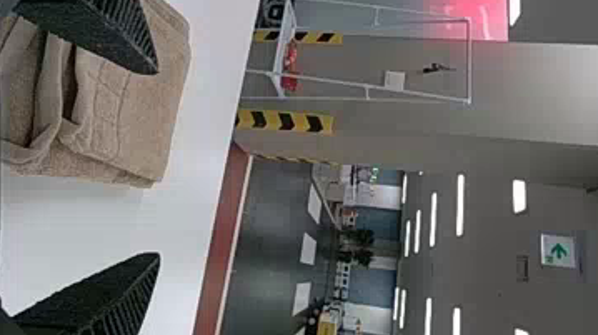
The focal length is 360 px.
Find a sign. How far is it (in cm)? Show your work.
Position in the image: (557, 244)
Endpoints: (558, 235), (558, 265)
Span in pixels = 265 - 235 = 30 px
Physical span ≈ 22.5 cm
Distance = focal length · physical span / span in pixels = 360 · 22.5 / 30 = 270.0 cm
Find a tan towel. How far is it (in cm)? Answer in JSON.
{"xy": [89, 114], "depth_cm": 28.2}
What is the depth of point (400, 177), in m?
13.695
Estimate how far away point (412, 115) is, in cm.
225.2
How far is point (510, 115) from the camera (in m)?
2.149
